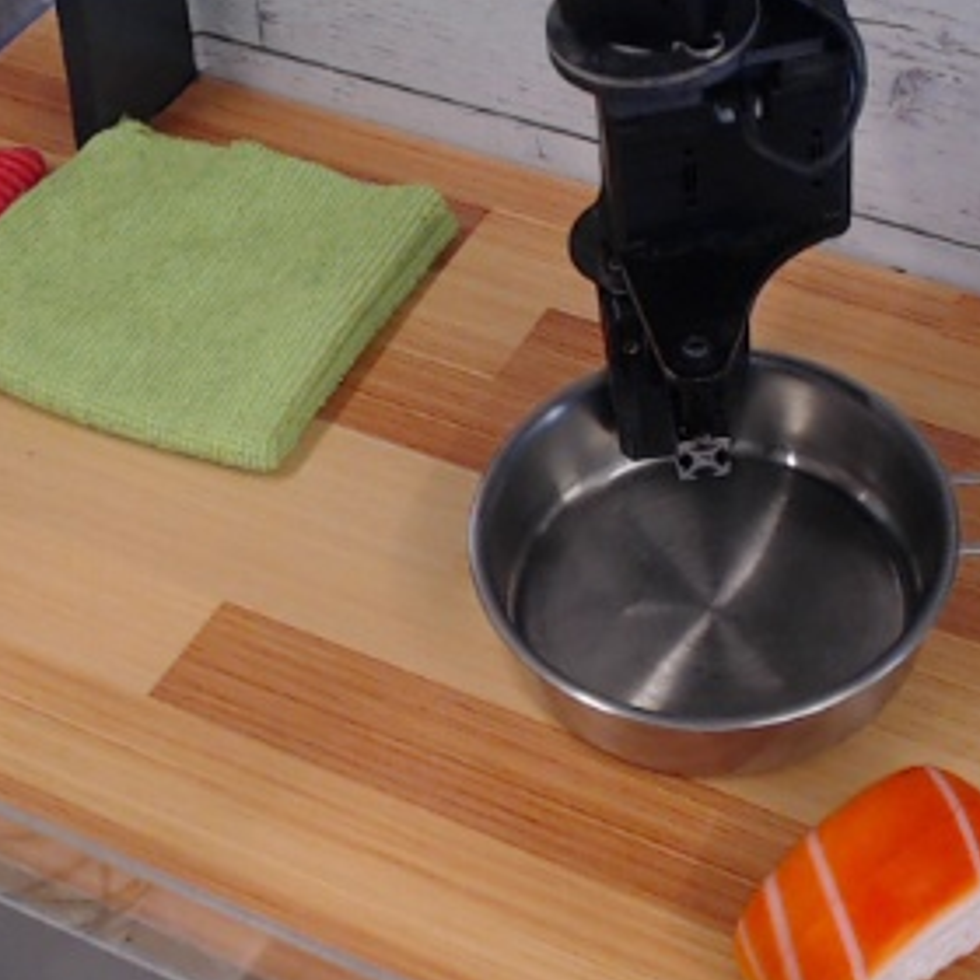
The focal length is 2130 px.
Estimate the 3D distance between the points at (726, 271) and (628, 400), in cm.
4.3
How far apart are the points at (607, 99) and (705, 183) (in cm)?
2.9
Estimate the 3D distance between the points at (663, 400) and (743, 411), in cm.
1.8
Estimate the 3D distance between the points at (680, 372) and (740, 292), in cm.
2.3
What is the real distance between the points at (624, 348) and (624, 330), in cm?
0.5
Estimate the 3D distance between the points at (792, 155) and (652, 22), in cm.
4.2
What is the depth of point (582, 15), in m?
0.392
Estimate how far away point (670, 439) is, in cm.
46.8
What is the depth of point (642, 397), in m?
0.445
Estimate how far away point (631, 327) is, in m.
0.430
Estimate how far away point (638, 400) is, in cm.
44.6
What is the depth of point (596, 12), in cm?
39.0
